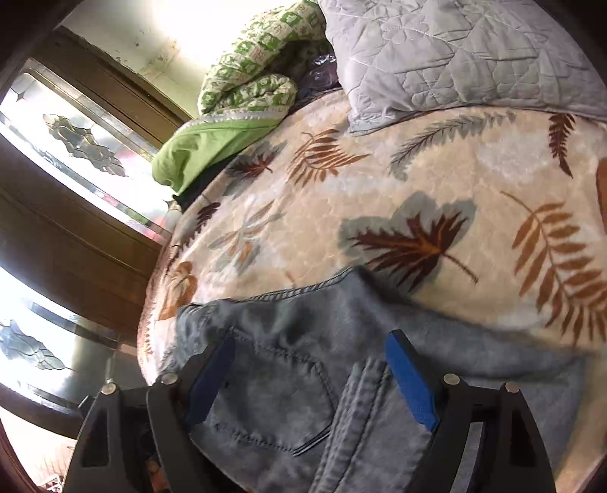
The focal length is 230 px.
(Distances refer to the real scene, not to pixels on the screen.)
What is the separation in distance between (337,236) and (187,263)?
0.317 metres

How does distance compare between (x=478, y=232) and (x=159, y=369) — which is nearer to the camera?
(x=478, y=232)

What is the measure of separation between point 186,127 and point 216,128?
3.33 inches

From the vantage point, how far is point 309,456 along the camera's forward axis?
158mm

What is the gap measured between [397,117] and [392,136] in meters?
0.040

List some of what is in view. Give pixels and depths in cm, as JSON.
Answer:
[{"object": "leaf-patterned bedspread", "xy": [379, 190], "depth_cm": 26.2}, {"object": "pants", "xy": [266, 379], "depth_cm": 20.1}]

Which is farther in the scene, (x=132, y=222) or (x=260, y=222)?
(x=132, y=222)

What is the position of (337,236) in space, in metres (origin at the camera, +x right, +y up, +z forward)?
(0.035, 0.035, 0.267)

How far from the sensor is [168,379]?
0.071 m

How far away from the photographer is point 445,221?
200 millimetres

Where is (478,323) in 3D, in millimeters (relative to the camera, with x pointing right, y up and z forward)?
(137, -45, 146)

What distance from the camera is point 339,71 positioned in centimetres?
30.1

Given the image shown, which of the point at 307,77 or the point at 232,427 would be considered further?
the point at 307,77

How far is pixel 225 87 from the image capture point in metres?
0.385

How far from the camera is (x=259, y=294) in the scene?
286mm

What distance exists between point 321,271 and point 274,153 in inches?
12.69

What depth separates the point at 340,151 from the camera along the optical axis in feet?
1.100

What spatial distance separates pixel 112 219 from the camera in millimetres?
670
